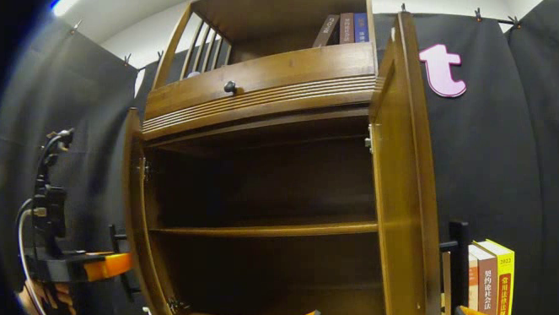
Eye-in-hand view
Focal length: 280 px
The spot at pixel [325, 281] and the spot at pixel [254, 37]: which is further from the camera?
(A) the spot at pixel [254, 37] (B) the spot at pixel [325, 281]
A
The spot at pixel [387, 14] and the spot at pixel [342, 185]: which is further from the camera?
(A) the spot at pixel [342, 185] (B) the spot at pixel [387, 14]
B
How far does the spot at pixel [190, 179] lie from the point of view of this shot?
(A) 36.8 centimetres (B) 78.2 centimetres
B
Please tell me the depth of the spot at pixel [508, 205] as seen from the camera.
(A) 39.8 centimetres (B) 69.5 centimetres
B
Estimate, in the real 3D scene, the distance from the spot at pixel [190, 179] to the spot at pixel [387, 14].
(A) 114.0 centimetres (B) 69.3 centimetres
A
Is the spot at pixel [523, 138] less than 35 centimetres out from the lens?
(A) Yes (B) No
B
